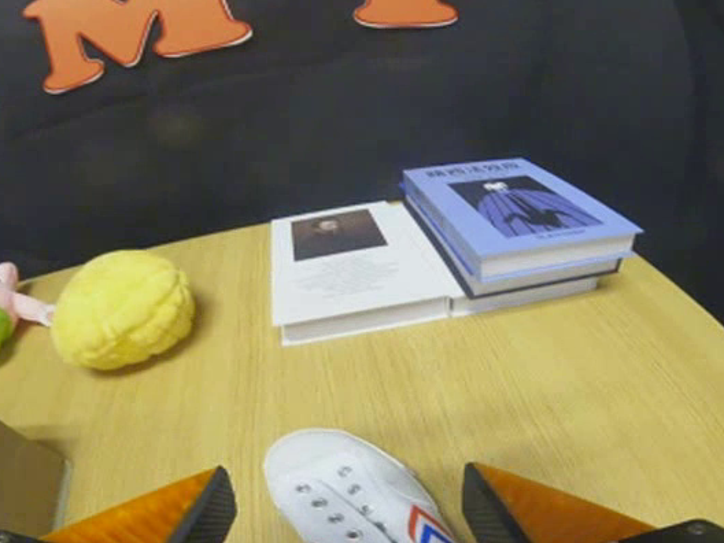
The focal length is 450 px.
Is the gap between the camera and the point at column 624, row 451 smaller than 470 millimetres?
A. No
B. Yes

B

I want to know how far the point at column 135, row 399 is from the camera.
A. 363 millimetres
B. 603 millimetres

A

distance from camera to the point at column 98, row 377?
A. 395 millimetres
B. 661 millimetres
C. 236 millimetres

A

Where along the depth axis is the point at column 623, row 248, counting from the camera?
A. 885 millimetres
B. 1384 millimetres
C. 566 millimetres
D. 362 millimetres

D

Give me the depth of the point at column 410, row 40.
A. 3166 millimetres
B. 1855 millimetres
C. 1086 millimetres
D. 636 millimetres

D

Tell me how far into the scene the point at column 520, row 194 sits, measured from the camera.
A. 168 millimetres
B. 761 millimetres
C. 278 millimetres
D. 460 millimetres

D

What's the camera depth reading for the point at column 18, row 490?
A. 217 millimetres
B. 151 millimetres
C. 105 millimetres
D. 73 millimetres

A

